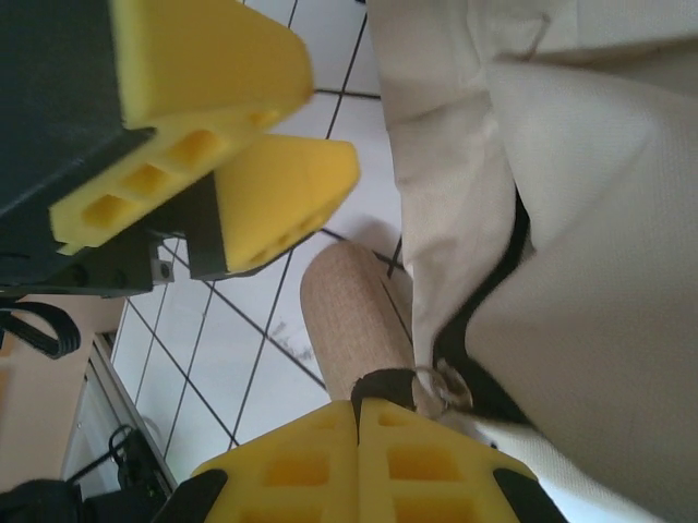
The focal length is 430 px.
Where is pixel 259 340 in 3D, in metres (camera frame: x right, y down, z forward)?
(-0.075, 0.063, 0.362)

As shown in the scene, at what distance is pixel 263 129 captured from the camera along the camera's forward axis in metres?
0.092

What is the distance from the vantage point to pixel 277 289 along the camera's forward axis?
1.152ft

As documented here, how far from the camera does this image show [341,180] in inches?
6.17

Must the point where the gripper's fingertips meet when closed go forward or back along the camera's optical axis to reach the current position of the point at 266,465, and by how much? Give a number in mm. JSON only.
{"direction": "back", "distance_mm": 25}

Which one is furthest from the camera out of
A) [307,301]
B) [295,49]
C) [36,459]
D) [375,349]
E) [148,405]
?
[36,459]

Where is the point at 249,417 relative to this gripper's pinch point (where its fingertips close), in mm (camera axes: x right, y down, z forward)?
(-85, 93, 267)

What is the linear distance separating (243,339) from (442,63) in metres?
0.277

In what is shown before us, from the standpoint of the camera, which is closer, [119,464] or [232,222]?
[232,222]

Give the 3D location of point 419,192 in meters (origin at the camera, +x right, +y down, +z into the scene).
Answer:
(0.032, -0.033, 0.194)

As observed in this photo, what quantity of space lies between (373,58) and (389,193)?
10.3cm

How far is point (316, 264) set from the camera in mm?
273

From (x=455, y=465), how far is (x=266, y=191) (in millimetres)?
122

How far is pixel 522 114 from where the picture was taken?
0.508 ft

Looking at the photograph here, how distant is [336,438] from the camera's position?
73 millimetres

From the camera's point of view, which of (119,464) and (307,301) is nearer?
(307,301)

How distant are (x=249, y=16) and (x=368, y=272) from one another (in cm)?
17.7

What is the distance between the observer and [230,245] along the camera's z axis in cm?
16.3

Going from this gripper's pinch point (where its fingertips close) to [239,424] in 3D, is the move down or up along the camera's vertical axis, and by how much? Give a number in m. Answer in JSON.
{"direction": "down", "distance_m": 0.102}

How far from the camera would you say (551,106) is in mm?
146

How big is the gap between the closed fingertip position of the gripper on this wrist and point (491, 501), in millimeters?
42

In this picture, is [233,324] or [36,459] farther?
[36,459]

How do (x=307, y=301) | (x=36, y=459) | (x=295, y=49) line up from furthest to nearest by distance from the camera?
1. (x=36, y=459)
2. (x=307, y=301)
3. (x=295, y=49)

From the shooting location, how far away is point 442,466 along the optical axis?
7.0 cm

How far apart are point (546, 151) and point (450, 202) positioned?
0.046 meters

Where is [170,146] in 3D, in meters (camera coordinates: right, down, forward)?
(-0.033, -0.022, 0.080)
